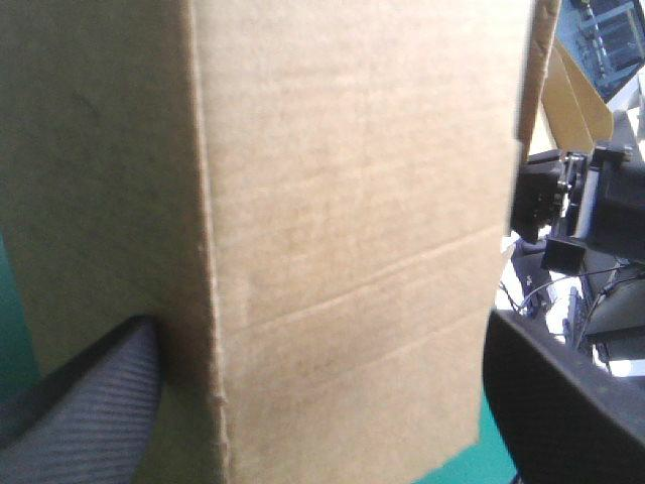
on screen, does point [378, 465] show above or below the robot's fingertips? Below.
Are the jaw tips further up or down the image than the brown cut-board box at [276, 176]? Down.
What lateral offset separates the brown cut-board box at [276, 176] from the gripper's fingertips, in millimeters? Left: 11 mm.
